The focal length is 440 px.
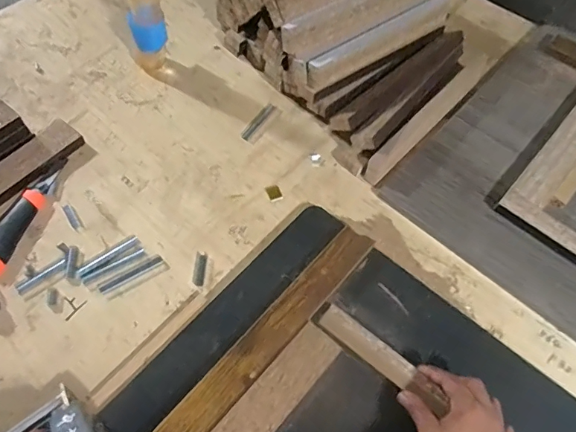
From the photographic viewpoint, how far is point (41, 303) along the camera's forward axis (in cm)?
54.7

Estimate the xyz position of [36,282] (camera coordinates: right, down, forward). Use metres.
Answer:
(-0.334, 0.089, 0.559)

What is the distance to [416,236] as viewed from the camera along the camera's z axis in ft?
2.150

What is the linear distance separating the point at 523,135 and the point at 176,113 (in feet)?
1.862

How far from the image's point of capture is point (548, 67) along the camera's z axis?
0.843 metres

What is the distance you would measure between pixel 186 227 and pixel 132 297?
0.123 metres

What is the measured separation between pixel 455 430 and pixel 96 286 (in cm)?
44.9

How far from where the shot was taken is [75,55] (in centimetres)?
78.2

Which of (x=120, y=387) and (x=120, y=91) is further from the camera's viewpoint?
(x=120, y=91)

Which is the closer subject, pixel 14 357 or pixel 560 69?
pixel 14 357

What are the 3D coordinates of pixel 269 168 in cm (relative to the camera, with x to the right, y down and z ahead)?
(-3.1, -7.5, 69.9)

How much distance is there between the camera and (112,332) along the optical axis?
539 millimetres

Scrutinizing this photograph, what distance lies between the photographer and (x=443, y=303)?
0.596 meters

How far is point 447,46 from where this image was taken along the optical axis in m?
0.797

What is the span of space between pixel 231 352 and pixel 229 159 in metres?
0.308

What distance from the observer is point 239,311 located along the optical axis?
545 mm

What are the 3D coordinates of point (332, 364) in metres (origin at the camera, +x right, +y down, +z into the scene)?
(0.051, 0.174, 0.521)

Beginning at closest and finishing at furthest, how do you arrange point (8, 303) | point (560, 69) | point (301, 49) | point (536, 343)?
point (8, 303), point (536, 343), point (301, 49), point (560, 69)

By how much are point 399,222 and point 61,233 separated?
1.587 feet

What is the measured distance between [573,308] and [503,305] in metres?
0.084

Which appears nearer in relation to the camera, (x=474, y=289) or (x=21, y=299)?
(x=21, y=299)

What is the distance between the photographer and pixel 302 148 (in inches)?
28.21

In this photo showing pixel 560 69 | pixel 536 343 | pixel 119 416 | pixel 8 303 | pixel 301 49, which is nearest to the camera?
pixel 119 416
